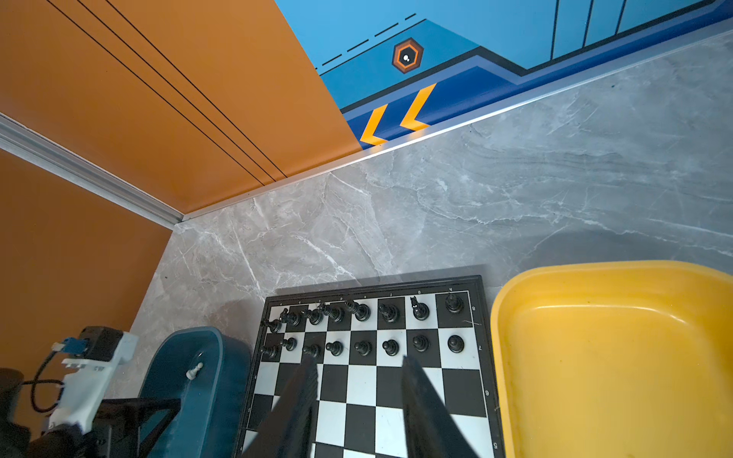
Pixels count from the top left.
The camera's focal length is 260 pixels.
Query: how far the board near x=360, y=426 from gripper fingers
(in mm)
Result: 230 millimeters.
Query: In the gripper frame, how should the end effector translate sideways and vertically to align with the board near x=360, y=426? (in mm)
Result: 5 millimeters right; 212 millimeters down.
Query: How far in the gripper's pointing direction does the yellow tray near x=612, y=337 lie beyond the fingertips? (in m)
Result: 0.093 meters.
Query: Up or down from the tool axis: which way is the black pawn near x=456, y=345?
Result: Down.
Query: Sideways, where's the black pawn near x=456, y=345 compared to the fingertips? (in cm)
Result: 10.1 centimeters right.
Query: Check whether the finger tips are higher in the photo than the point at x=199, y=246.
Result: No.
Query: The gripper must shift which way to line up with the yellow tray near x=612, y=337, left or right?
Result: Right.
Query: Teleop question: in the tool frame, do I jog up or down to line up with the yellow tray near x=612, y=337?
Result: Down.
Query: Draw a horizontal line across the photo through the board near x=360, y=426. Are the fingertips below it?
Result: No.
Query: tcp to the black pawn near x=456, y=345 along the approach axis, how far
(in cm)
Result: 11.4 centimeters.
